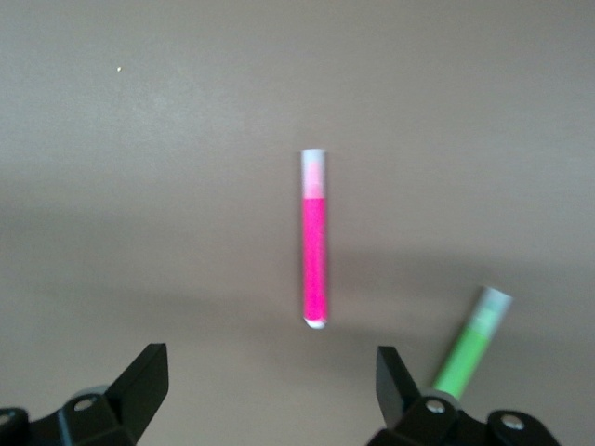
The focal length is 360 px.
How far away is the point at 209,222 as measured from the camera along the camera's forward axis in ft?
0.91

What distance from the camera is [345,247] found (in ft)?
0.90

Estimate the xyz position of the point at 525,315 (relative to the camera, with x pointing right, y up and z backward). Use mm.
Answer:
(170, -69, -269)

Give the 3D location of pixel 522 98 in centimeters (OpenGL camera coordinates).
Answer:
(15.8, 8.9, -25.2)

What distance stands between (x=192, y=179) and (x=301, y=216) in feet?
0.29

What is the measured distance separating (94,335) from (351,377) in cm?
21.4

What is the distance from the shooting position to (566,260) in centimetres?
26.2

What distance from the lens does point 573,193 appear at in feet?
0.84

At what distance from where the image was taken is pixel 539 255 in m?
0.26

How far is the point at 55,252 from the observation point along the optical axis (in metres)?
0.29

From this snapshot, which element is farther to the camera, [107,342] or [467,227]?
[107,342]

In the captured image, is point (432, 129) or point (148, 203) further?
point (148, 203)

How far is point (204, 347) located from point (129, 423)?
0.587 feet

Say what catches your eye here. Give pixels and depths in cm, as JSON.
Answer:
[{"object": "green pen", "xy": [470, 348], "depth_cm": 26.6}, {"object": "magenta pen", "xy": [313, 247], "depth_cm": 26.5}]

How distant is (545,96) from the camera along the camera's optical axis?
25.1 cm

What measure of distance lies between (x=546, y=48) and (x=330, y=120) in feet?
0.51

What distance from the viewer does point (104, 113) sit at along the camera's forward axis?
0.899 ft

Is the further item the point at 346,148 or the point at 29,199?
the point at 29,199
